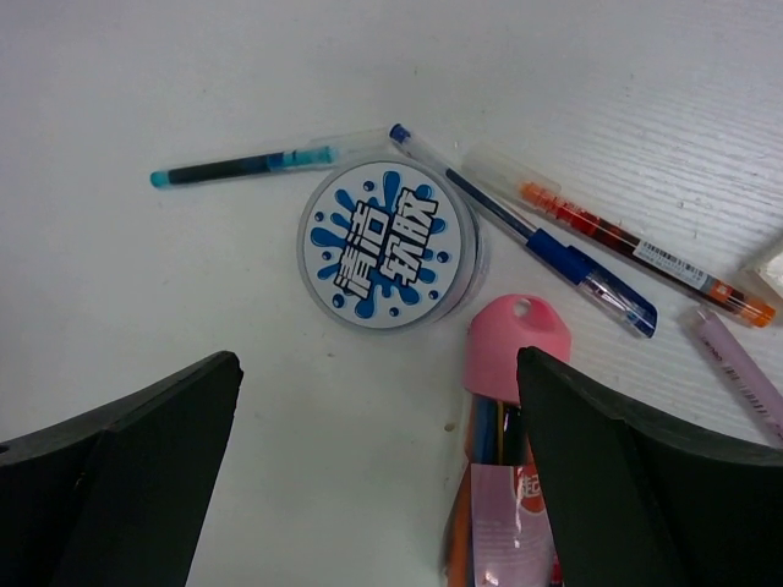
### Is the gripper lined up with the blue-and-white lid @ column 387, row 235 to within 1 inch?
yes

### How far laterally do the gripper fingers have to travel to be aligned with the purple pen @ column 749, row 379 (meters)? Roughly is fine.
0.15 meters right

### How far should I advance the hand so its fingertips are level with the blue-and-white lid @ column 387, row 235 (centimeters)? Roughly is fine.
4 centimeters

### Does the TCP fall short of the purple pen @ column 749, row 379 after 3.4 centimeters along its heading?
no

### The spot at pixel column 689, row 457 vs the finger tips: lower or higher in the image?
lower

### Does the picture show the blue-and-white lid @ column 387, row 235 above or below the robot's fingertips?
above

